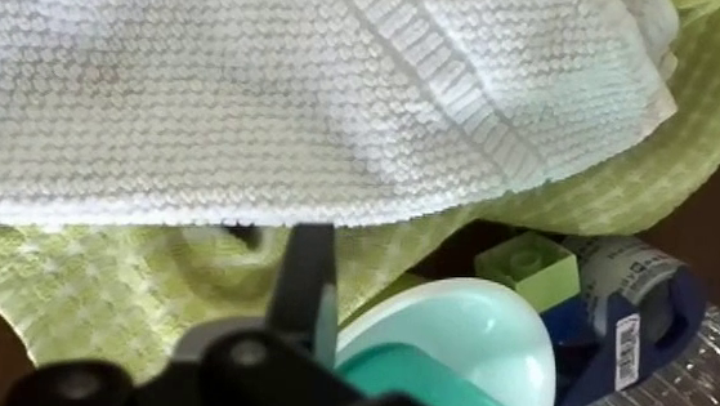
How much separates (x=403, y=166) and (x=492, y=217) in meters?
0.108

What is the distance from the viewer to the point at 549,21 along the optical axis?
308 mm

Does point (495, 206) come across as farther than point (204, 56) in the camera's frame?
Yes

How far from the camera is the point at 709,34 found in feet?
1.408

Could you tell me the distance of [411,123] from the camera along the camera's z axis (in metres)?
0.301

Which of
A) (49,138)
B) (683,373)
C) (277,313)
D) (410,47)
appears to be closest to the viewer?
(277,313)

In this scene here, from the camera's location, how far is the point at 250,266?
0.316m

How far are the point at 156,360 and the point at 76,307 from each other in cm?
3.1

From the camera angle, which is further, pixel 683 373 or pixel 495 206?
pixel 683 373

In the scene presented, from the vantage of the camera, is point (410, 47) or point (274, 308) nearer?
point (274, 308)

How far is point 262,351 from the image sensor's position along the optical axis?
0.116 metres

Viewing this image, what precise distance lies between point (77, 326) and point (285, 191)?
85mm

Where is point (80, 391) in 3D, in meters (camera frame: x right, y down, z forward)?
(-0.031, 0.021, 0.108)

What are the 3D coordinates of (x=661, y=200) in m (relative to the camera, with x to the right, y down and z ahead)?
(0.138, -0.001, 0.424)

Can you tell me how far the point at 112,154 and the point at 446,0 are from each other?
11.1cm

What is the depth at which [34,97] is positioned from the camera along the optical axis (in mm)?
272

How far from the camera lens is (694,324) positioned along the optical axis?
0.449 m

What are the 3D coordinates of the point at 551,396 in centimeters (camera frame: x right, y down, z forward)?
(8.3, 8.3, 40.9)

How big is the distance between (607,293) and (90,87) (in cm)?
24.9

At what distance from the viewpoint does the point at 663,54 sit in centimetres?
35.5

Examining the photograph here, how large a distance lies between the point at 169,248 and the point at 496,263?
0.164 m

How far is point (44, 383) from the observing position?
10.9cm

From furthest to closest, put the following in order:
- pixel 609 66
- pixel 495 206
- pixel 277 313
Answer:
pixel 495 206 > pixel 609 66 > pixel 277 313
